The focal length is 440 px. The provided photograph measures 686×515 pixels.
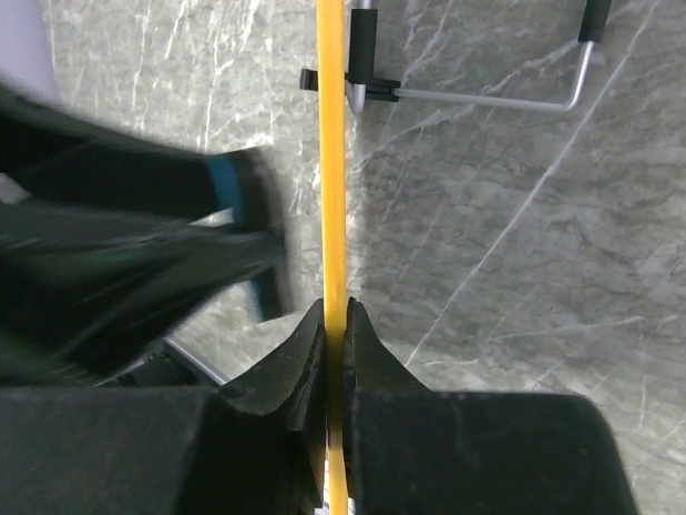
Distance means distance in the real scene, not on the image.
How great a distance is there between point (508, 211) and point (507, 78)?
7.4 cm

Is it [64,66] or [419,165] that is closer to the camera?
[419,165]

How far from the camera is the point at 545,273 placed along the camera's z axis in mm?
251

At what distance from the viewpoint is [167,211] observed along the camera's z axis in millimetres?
174

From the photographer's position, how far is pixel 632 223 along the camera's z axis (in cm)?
21.5

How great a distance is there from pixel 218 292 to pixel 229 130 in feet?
0.924

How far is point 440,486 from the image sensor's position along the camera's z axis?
29 mm

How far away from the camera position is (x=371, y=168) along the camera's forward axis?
1.021ft

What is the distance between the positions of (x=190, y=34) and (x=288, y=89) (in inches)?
5.42

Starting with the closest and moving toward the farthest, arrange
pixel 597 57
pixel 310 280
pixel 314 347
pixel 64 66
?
pixel 314 347, pixel 597 57, pixel 310 280, pixel 64 66

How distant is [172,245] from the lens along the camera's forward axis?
13.9 cm

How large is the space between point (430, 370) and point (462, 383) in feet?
0.087

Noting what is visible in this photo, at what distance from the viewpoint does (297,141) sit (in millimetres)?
352

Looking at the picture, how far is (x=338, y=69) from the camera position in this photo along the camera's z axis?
0.096 m

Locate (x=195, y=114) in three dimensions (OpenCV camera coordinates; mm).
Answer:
(-146, -141, 433)

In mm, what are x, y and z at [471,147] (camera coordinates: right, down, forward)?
(77, -66, 259)

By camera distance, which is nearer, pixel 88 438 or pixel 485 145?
pixel 88 438

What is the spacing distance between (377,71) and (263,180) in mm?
174

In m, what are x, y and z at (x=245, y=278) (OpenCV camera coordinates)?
(-0.036, 0.008, 0.163)

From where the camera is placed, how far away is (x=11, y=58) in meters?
0.614

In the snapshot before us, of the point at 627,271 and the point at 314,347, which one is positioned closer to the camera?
the point at 314,347

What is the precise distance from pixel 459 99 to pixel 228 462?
9.85 inches

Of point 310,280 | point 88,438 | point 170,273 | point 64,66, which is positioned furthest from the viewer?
point 64,66
